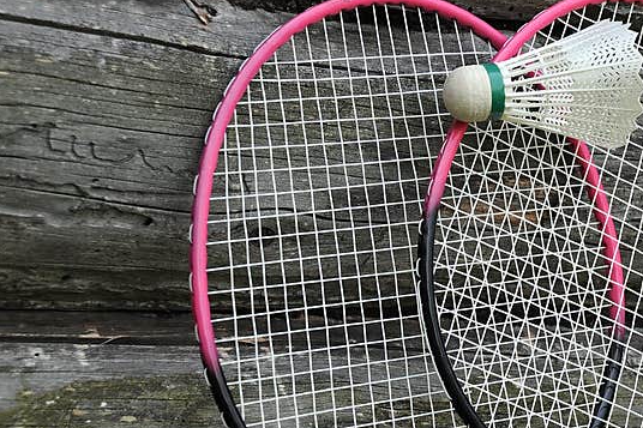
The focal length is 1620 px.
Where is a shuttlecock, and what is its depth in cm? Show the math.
Location: (559, 88)
Edges: (444, 97), (641, 80)
Apparent size = sqrt((641 - 444)^2 + (97 - 80)^2) = 198 px
Actual size: about 8.2 cm
Distance from the camera = focal length * actual size / apparent size = 1620 * 8.2 / 198 = 67.1 cm
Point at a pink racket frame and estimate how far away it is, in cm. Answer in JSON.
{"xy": [613, 243], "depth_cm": 71.2}
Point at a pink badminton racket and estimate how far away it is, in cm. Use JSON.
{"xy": [616, 272], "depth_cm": 71.1}
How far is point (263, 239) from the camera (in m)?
0.675
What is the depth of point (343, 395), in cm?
70.2
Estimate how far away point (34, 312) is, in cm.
66.3
